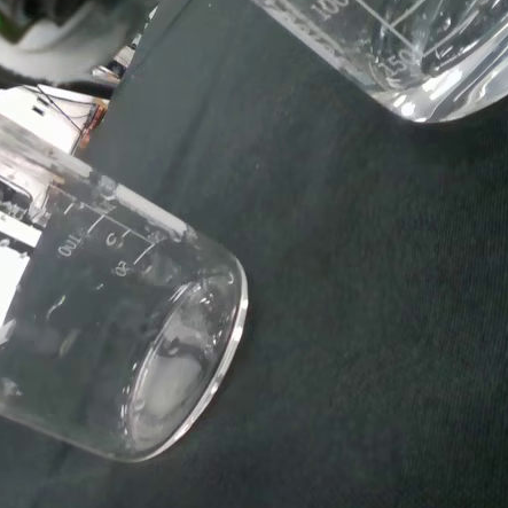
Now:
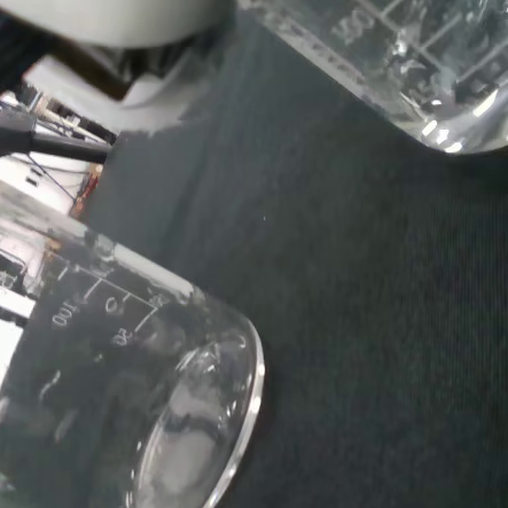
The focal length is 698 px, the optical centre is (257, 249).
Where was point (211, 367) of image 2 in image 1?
[202, 300]
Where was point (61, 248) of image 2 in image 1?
[65, 183]
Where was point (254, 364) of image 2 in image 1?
[238, 298]
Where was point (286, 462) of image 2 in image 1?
[259, 382]
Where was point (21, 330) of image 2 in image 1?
[28, 258]
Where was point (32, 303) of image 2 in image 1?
[38, 233]
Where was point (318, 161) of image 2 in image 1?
[309, 113]
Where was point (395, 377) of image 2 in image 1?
[354, 313]
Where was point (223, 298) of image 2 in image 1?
[215, 238]
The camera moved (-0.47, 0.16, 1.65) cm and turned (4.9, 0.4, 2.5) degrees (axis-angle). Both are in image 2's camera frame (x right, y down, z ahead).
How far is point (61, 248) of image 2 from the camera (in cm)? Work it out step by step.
In image 1: (65, 183)
Lens distortion: small
Corrected for the turn = (65, 183) rotated by (-4.9, -0.4, -2.5) degrees = (59, 251)
Disparity in y = 251 - 248 = 3 px, too small to triangulate
Estimated depth: about 14.9 cm
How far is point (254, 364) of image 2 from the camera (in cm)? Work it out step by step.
In image 1: (238, 298)
Lens distortion: small
Corrected for the turn = (238, 298) rotated by (-4.9, -0.4, -2.5) degrees = (236, 359)
Disparity in x = 236 - 254 = -18 px
Pixels from centre = 236 - 257 = -21 px
Depth = (focal length * move right - pixels from centre * move ahead) / disparity = (698 * (-0.47) - (-21) * 1.65) / (-18) = (-328.06 - (-34.65)) / (-18) = -293.41 / (-18) = 16.3 cm
